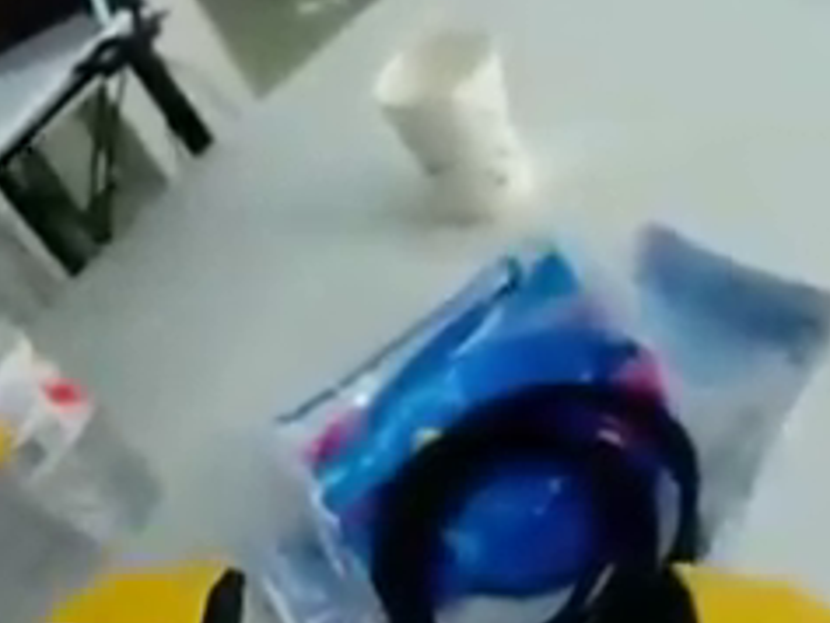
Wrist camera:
### For the paper cup seen at (x=492, y=173), is its width over 0.9 in?
yes

### How long does the paper cup seen at (x=492, y=173) measure from end to end?
about 4.0 in

